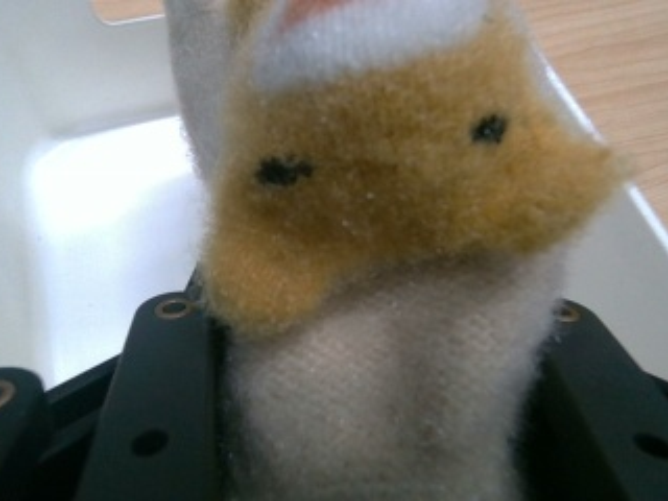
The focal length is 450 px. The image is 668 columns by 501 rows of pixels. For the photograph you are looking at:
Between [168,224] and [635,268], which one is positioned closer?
[635,268]

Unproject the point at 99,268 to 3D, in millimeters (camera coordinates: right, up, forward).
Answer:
(-106, -8, 198)

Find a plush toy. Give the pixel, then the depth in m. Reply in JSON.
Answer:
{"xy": [391, 239], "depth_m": 0.062}

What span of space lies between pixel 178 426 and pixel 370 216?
3.6 cm

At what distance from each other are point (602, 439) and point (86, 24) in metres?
0.226

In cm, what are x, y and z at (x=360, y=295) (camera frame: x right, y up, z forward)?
(0.4, -0.6, 6.6)

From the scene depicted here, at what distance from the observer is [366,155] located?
57 millimetres

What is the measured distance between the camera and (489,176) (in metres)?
0.059

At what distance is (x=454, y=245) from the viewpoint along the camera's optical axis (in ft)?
0.205

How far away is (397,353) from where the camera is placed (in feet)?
0.208

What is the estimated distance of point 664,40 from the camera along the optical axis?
0.306 meters

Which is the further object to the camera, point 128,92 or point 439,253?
point 128,92

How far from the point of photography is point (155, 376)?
0.206ft

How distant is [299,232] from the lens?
0.207 feet

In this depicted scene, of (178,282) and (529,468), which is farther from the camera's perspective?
(178,282)

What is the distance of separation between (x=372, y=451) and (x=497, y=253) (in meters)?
0.032

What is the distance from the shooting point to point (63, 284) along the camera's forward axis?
192mm

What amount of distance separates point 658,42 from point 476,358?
1.128ft
